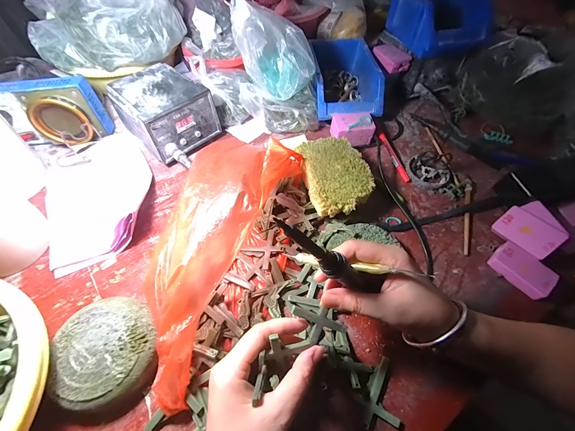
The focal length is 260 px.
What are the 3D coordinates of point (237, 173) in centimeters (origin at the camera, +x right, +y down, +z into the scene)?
(-5.8, -4.8, 30.4)

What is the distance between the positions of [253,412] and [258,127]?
429 mm

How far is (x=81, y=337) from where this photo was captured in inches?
10.63

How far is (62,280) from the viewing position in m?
0.337

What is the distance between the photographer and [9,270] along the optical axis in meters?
0.327

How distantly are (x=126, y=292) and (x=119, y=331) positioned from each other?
0.224ft

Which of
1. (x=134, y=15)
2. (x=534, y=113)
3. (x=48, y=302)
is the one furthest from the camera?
(x=534, y=113)

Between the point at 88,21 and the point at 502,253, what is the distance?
688 mm

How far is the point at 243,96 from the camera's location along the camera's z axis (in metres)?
0.436

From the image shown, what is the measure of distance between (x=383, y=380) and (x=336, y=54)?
58.0 cm

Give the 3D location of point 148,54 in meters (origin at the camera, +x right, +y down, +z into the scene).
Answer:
(-0.233, -0.269, 0.442)

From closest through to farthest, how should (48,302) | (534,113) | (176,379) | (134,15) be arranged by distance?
(176,379) < (48,302) < (134,15) < (534,113)

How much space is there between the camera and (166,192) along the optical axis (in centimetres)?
41.4

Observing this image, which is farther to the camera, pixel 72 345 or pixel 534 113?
pixel 534 113

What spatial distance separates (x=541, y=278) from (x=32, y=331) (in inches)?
22.37

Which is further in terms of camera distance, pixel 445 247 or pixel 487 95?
pixel 487 95

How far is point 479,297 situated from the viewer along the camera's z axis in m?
0.343

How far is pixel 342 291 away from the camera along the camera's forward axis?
24.0cm

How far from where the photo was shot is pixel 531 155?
49.0cm

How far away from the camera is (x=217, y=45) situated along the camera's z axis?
491 mm

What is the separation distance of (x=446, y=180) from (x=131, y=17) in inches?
22.28

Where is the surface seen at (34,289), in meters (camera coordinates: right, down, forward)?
(-0.315, 0.092, 0.329)
